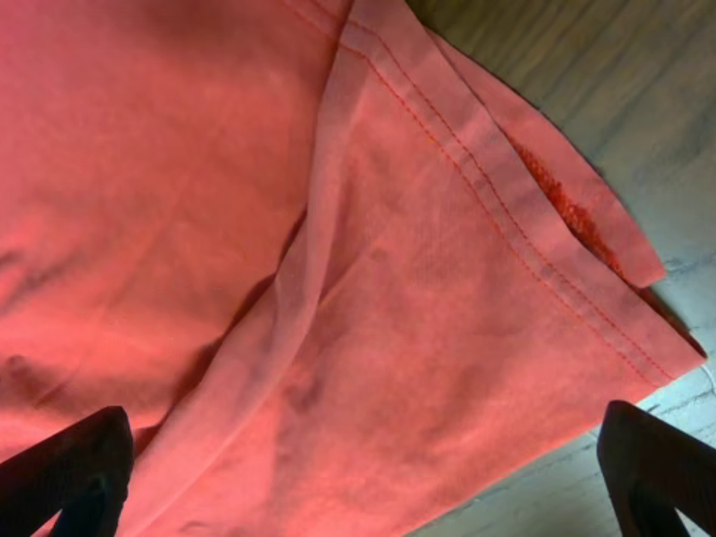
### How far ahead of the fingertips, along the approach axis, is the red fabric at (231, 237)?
Around 4.1 in.

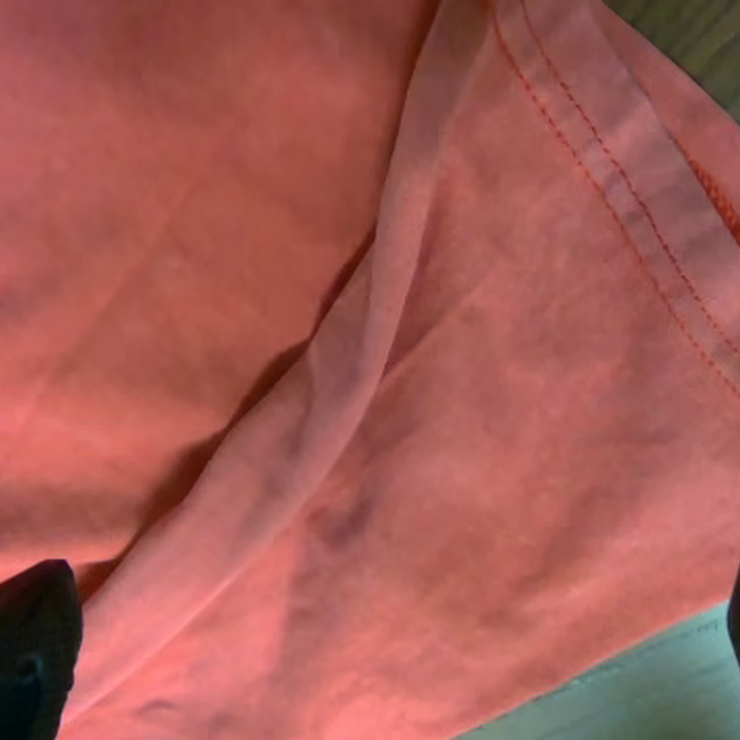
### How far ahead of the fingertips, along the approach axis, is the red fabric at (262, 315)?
Around 3.8 in.

